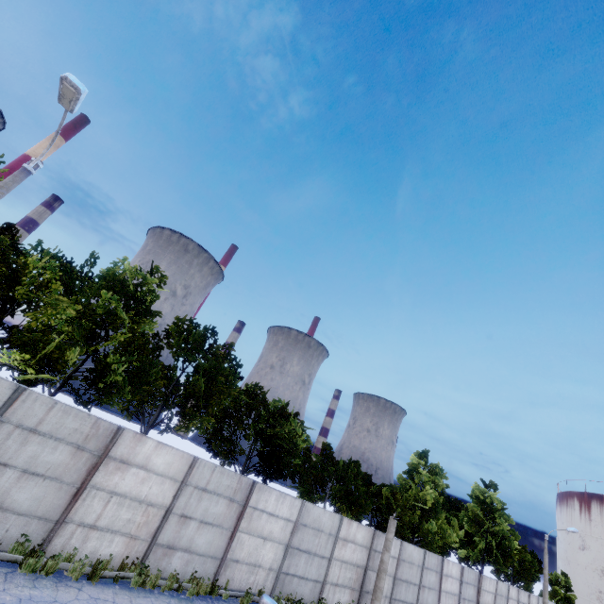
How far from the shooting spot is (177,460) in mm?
11164

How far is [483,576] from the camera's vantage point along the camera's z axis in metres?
23.6

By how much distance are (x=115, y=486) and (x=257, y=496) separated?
5.64 m

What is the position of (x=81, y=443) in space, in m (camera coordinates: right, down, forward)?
(-6.85, 4.39, 9.39)

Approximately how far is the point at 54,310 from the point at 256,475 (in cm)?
1577

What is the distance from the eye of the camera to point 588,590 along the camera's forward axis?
75.6 meters

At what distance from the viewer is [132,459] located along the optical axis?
33.7 ft

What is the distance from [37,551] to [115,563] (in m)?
2.36

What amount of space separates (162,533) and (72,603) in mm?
3234

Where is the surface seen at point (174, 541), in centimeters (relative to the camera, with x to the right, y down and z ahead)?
(-455, 851, 1074)

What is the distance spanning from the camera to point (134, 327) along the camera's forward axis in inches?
554

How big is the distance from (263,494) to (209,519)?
241cm

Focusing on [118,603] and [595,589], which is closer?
[118,603]

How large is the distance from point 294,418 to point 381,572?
29.6 ft

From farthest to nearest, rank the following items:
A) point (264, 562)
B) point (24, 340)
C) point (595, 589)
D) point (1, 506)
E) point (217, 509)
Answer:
point (595, 589), point (264, 562), point (217, 509), point (24, 340), point (1, 506)

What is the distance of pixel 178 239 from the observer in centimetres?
7994

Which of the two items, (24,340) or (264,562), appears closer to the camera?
(24,340)

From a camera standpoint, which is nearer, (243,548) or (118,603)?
(118,603)

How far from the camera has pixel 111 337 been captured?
13.2 metres

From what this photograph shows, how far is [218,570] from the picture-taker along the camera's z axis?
11.5 m

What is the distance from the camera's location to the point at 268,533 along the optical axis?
13.0m

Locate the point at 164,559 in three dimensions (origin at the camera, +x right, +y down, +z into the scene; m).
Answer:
(-4.77, 8.93, 10.48)

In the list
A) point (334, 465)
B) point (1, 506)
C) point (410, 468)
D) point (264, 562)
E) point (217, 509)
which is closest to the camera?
point (1, 506)
